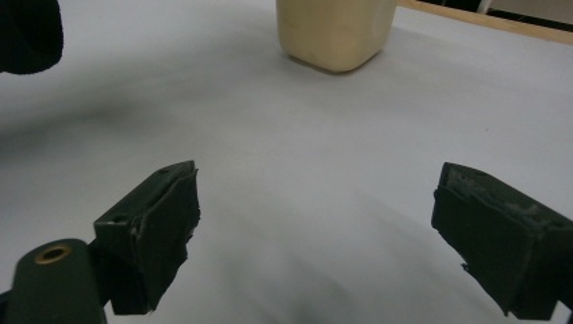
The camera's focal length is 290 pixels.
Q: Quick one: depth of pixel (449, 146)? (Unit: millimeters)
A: 190
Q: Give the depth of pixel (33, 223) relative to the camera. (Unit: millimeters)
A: 156
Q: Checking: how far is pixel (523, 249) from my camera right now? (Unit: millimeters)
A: 62
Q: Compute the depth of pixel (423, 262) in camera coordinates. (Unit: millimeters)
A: 138
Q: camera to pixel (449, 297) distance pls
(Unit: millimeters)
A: 127
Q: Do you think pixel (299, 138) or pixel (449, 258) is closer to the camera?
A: pixel (449, 258)
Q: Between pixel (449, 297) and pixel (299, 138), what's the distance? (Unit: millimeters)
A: 121
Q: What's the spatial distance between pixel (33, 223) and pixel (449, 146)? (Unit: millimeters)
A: 248
